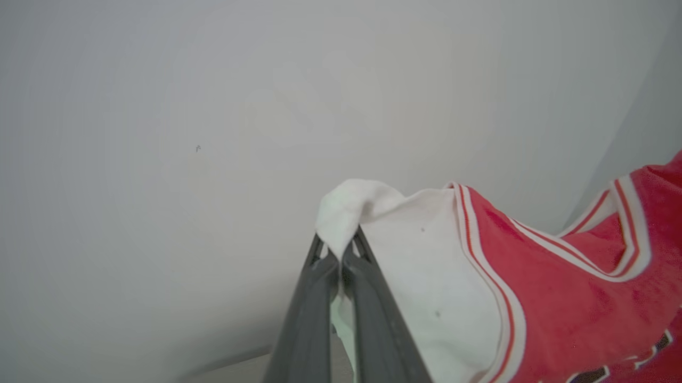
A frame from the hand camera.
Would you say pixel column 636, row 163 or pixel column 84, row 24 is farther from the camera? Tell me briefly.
That would be pixel column 636, row 163.
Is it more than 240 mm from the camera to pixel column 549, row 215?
yes
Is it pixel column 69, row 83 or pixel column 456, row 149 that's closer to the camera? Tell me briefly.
Pixel column 69, row 83 is nearer the lens.
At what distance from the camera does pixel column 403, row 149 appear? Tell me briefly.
It's 404 mm away.
